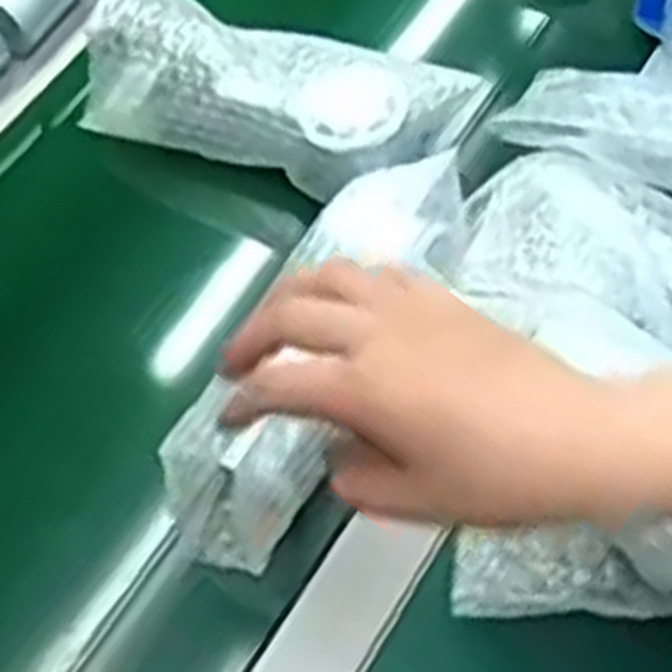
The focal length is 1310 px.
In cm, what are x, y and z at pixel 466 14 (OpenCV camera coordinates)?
(8.7, -21.4, 85.3)

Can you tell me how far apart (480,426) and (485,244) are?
25.9 centimetres

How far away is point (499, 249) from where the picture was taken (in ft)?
2.071

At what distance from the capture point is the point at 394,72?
2.241 feet

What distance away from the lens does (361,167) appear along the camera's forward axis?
26.09 inches

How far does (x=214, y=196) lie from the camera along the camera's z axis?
761mm

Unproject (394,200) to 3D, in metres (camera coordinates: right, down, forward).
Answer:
(0.029, -0.067, 0.644)

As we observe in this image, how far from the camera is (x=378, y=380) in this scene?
39.3 cm

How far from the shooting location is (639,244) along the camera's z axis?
23.74 inches

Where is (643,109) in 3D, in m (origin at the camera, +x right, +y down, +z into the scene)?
(0.152, -0.111, 0.631)

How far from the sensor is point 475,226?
0.649m

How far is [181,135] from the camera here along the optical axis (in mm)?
712

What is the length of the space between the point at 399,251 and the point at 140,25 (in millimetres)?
190

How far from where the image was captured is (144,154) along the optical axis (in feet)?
2.437
